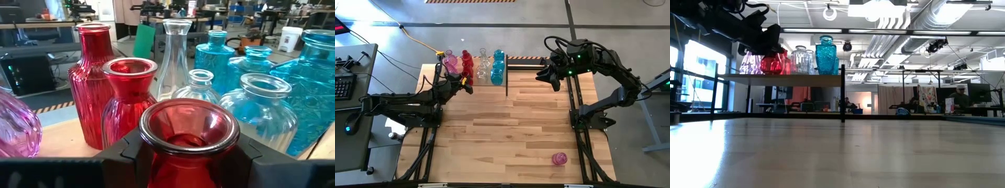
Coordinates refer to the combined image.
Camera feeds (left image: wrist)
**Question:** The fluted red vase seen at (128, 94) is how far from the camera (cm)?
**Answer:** Depth: 11.7 cm.

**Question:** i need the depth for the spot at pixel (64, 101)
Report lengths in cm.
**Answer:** I'd say 209.8 cm.

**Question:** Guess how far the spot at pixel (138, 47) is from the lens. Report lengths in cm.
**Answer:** The camera is 366.2 cm from the spot at pixel (138, 47).

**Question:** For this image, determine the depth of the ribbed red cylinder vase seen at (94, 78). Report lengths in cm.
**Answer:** Maybe 14.9 cm.

